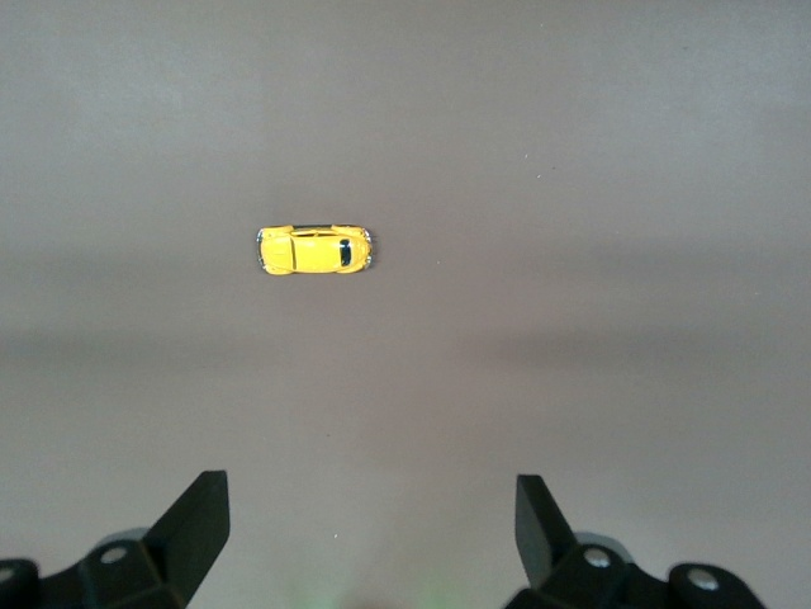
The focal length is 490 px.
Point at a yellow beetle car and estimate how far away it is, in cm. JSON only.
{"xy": [306, 248], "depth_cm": 46.0}
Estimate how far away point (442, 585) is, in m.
0.61
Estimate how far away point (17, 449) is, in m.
0.56
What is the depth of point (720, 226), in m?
0.48
